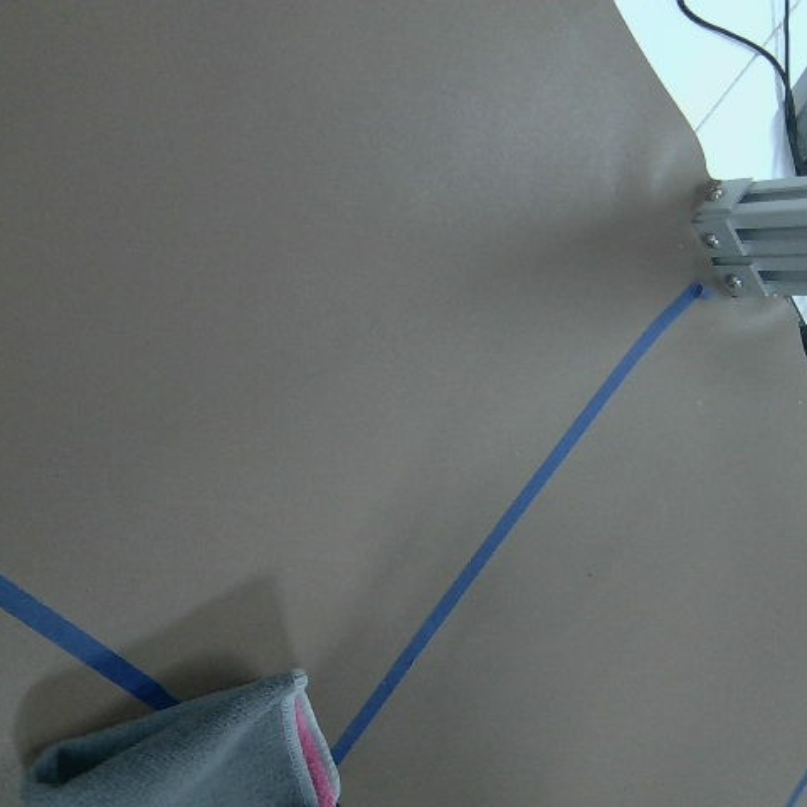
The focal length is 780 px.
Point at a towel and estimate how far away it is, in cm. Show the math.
Pixel: (247, 747)
Edge pixels: (73, 738), (323, 738)
Span in pixels = 323 - 73 = 250 px
True span ~ 11.2 cm
Depth = focal length * true span / span in pixels = 780 * 11.2 / 250 = 34.9 cm
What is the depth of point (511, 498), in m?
0.420
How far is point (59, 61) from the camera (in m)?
0.287
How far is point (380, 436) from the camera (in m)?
0.376
